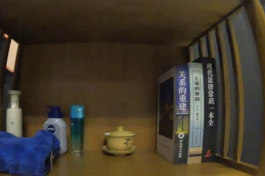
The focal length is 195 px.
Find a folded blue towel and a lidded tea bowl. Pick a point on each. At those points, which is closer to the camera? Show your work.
Folded blue towel: at (9, 153), depth ≈ 26.9 cm
Lidded tea bowl: at (119, 139), depth ≈ 48.0 cm
Comparison: 26.9 < 48.0
Closer: folded blue towel
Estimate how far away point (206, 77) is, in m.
0.41
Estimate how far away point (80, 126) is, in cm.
48.3
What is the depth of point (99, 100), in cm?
56.1
